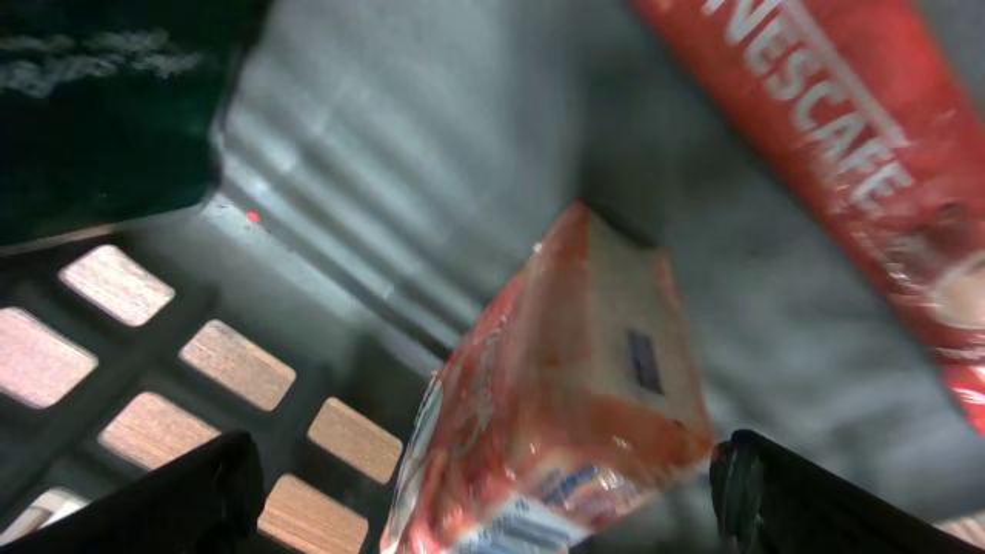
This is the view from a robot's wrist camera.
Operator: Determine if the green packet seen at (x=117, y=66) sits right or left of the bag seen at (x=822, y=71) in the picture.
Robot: left
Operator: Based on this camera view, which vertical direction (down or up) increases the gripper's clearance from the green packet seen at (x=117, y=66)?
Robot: down
